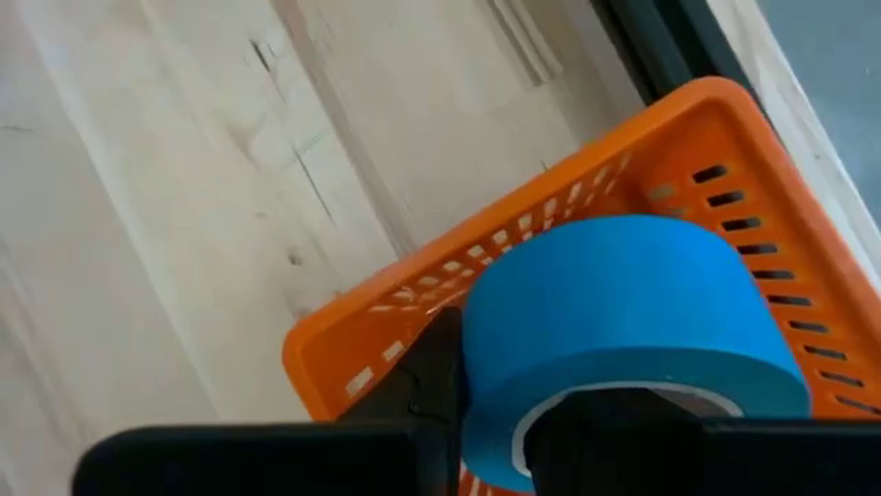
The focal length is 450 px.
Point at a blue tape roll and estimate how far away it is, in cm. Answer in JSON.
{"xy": [620, 303], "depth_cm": 7.0}
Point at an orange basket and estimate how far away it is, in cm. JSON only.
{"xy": [693, 164], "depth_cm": 11.0}
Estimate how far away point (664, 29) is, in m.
0.128
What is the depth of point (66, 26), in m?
0.166
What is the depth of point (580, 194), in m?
0.114
